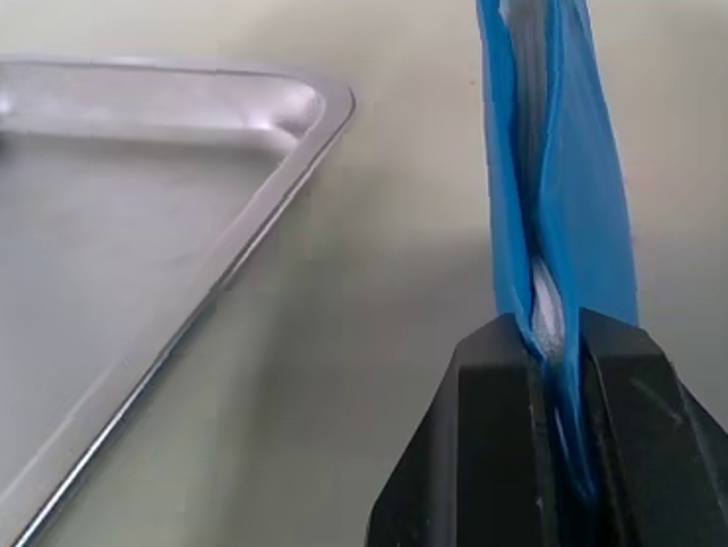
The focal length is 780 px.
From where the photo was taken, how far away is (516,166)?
0.10 meters

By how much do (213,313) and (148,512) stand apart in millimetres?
69

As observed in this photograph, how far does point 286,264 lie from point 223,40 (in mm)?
224

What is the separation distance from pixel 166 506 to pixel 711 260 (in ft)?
0.53

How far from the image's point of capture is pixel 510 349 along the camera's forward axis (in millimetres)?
79

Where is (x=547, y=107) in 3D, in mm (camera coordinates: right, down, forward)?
(25, -23, 103)

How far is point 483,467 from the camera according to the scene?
0.212 feet

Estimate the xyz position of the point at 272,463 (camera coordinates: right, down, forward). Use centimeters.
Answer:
(-2.1, 4.4, 18.5)

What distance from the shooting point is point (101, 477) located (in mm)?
191

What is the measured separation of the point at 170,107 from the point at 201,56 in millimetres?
90

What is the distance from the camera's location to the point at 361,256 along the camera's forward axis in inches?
9.72

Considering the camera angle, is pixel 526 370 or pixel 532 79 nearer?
pixel 526 370

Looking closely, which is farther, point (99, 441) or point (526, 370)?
point (99, 441)

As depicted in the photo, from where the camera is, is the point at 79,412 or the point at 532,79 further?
the point at 79,412

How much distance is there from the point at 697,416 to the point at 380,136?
25.2cm

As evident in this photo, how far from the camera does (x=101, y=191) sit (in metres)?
0.31

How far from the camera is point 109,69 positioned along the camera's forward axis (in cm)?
33.5

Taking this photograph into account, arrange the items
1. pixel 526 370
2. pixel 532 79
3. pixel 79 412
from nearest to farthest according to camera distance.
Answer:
pixel 526 370, pixel 532 79, pixel 79 412

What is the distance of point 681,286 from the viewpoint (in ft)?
0.69

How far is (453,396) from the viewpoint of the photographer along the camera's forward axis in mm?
73

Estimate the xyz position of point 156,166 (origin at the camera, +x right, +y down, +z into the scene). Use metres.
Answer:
(-0.081, -0.043, 0.319)

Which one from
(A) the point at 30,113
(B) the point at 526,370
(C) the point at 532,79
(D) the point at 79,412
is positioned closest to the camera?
(B) the point at 526,370
